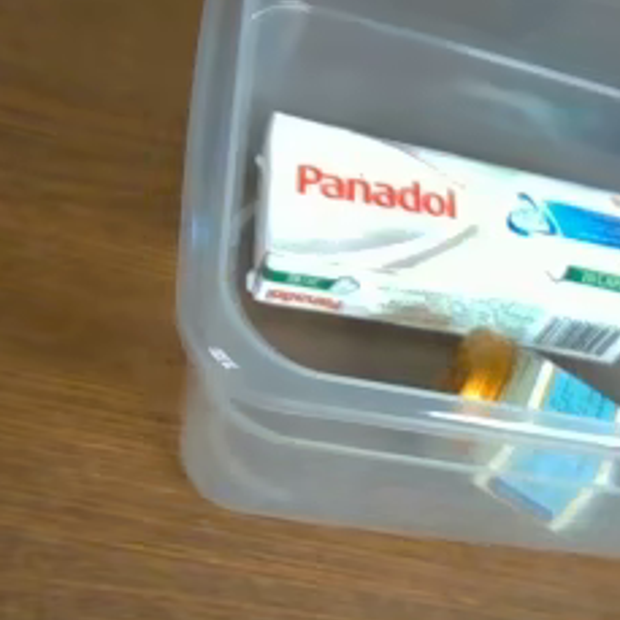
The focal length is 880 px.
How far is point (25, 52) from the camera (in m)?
0.269
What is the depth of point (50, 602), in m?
0.213
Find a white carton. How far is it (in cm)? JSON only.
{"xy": [418, 236], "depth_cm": 24.8}
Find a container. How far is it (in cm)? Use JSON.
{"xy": [472, 44], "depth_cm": 23.5}
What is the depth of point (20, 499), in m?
0.220
